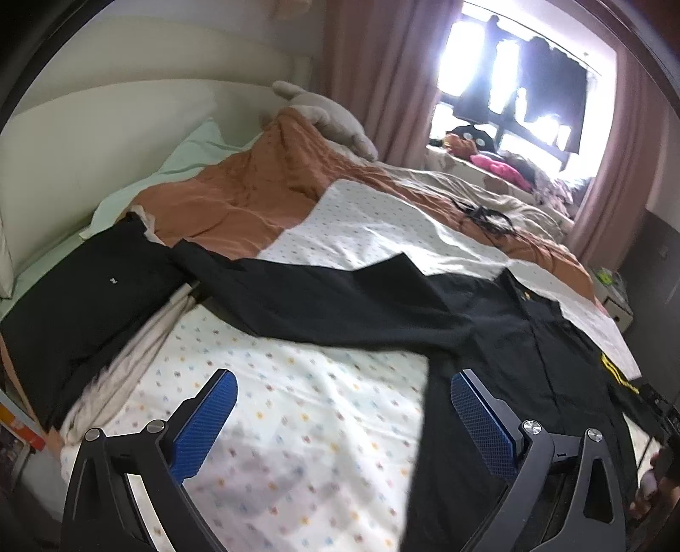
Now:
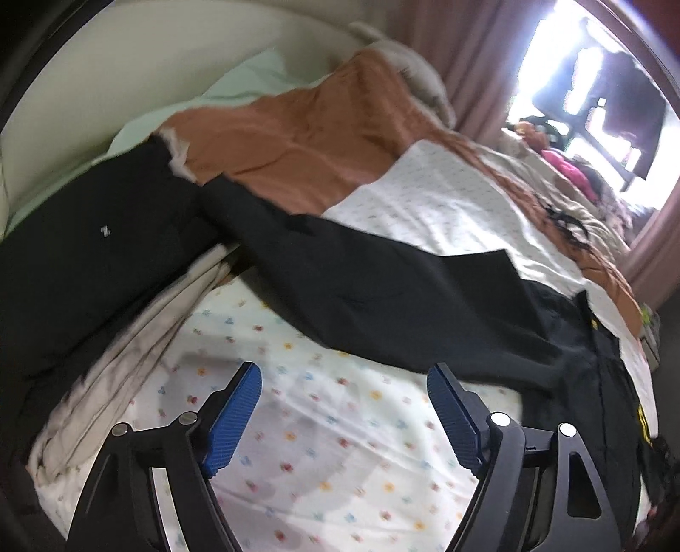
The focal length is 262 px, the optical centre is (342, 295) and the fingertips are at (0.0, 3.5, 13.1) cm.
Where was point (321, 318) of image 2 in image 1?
[255, 321]
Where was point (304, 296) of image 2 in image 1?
[240, 307]
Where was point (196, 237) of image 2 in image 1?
[171, 277]
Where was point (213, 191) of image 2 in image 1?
[178, 250]
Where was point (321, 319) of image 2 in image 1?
[255, 322]
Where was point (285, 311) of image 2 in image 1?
[232, 320]
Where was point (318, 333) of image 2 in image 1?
[252, 328]
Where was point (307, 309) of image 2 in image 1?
[245, 317]
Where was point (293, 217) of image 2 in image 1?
[233, 262]
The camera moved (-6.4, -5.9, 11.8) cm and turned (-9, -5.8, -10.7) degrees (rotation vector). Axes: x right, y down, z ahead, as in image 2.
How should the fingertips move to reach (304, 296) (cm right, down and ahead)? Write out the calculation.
Same point in image 1: (240, 307)
Lens distortion: small
With the camera's turn undone = (240, 307) rotated by (9, 5.8, 10.7) degrees = (272, 250)
Parallax in y = 250 − 296 = -46 px
Pixels from centre = 250 − 295 = -45 px
Depth = (focal length × move down − pixels from centre × move ahead) ÷ parallax = (262 × (-5.9) − (-45) × 11.8) ÷ (-46) = (-1545.8 − (-531)) ÷ (-46) = -1014.8 ÷ (-46) = 22.1 cm
Right of the camera = (x − centre x) × depth ÷ focal length = (304 − 342) × 22.1 ÷ 262 = -3.2 cm
Down from the camera = (y − centre y) × depth ÷ focal length = (296 − 295) × 22.1 ÷ 262 = 0.1 cm
Offset = (right, down, depth) − fingertips = (-3.2, 0.1, 22.1) − (0.0, 3.5, 13.1) = (-3.2, -3.4, 9.0) cm
Between the fingers? no
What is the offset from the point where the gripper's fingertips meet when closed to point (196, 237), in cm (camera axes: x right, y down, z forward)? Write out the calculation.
Same point in image 1: (171, 277)
Lens distortion: too large to triangulate
Depth by eye ≈ 17.9 cm
Right of the camera ≈ -11.5 cm
Down from the camera ≈ -4.6 cm
Offset = (right, down, depth) − fingertips = (-11.5, -4.6, 17.9) − (0.0, 3.5, 13.1) = (-11.5, -8.1, 4.8) cm
Between the fingers? no
